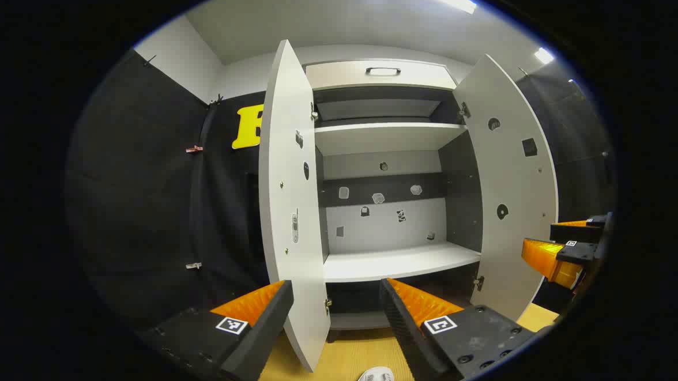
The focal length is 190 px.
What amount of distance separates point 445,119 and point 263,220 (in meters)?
0.717

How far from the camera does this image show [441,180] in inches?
27.00

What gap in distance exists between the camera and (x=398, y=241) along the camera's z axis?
2.238 feet

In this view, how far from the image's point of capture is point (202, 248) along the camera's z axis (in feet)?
2.587

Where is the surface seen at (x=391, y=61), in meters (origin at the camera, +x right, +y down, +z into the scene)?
(0.194, -0.539, 0.502)

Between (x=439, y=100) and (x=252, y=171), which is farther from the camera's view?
(x=252, y=171)

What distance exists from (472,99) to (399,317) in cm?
61.9

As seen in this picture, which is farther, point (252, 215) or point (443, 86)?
point (252, 215)

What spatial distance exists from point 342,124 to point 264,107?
1.846 ft

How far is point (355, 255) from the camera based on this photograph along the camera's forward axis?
627 millimetres

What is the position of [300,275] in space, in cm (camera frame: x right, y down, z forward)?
(-6.3, 15.7, 26.6)

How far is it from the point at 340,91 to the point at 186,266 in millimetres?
1166

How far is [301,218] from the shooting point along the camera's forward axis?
320mm

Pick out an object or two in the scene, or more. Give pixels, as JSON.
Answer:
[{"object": "yellow floor", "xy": [348, 360]}]

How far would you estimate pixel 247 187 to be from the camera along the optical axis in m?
0.886

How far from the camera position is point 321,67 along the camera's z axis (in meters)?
0.519

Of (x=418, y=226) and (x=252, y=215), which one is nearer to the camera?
(x=418, y=226)

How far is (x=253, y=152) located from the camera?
91.5 cm
